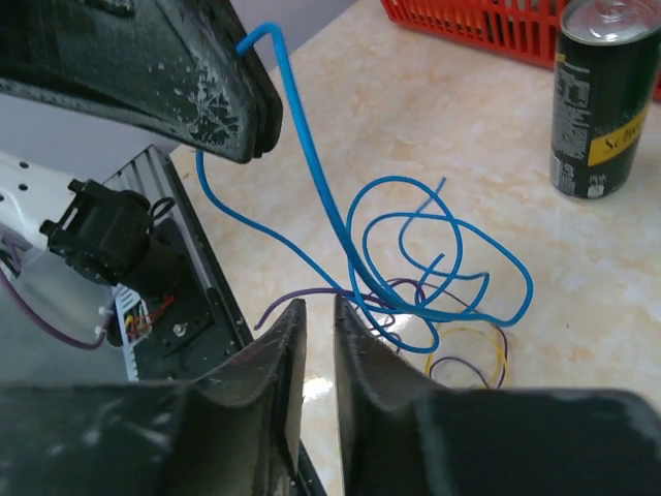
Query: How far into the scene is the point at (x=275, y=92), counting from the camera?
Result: 89 millimeters
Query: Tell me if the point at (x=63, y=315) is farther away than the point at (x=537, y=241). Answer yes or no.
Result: yes
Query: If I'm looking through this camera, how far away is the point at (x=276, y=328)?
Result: 110 millimeters
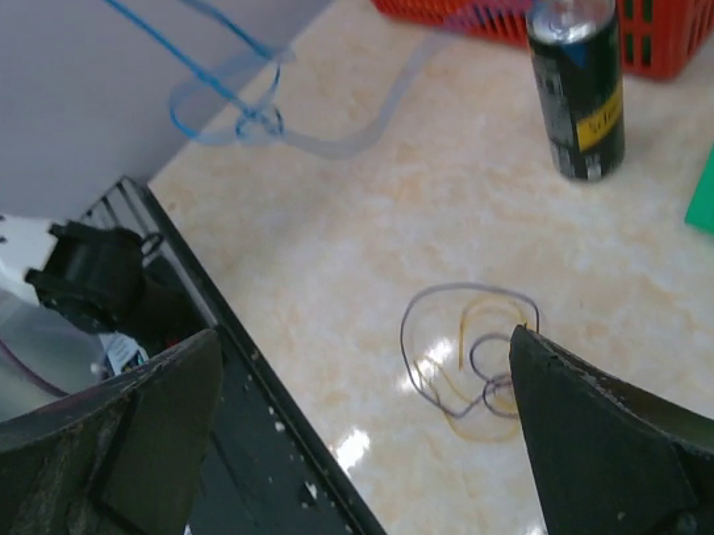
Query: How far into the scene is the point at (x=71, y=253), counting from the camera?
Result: 451 millimeters
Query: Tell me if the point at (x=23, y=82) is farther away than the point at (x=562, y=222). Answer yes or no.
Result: yes
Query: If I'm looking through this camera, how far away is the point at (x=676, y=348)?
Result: 331 millimeters
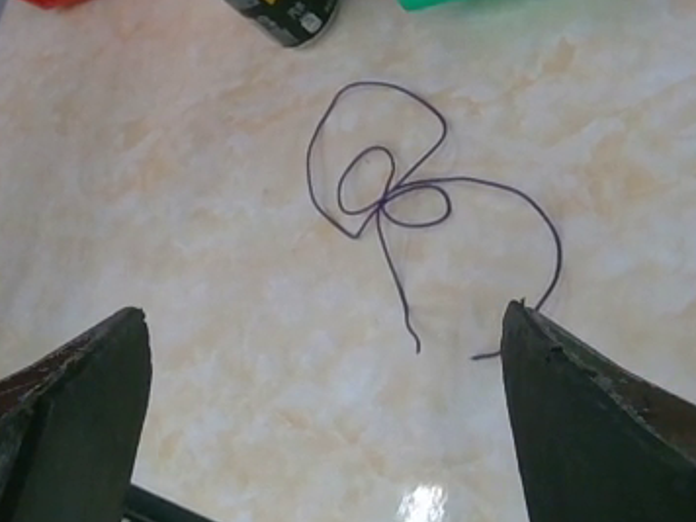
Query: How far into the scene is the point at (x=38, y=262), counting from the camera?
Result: 629 millimeters
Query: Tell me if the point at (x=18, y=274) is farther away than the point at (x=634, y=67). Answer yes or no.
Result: yes
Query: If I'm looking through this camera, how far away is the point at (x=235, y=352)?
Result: 467 millimeters
